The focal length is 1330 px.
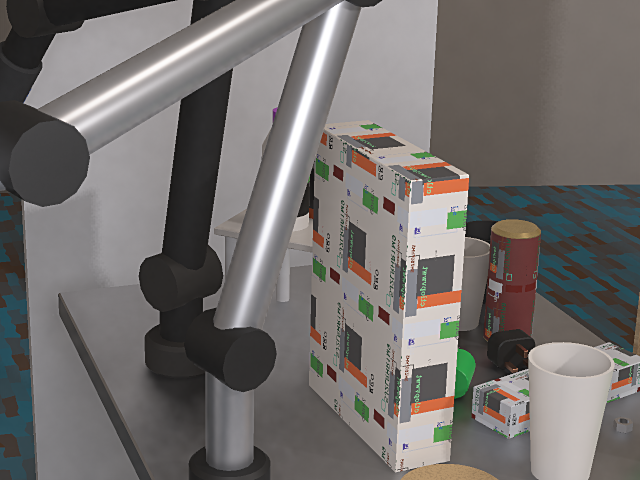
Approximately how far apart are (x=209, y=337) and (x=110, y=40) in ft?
2.266

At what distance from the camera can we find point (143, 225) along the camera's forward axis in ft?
5.779

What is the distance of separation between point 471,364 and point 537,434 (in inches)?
7.40

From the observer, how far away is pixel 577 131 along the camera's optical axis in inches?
165.52

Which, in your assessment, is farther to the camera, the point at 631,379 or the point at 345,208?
the point at 631,379

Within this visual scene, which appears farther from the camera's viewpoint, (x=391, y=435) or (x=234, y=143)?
(x=234, y=143)

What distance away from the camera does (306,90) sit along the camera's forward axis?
1.053 metres

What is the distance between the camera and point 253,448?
3.721ft

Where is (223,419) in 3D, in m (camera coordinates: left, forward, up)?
(0.080, 1.100, -0.149)

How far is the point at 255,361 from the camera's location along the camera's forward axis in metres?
1.082

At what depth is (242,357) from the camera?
1.072 meters

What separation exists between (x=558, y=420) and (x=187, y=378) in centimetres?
40.2

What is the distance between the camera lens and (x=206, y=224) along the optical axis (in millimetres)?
1316

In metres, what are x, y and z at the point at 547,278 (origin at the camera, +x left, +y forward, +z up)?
(-0.596, 3.483, -0.101)

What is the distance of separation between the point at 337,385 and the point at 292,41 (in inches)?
24.38

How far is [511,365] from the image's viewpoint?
1.385m
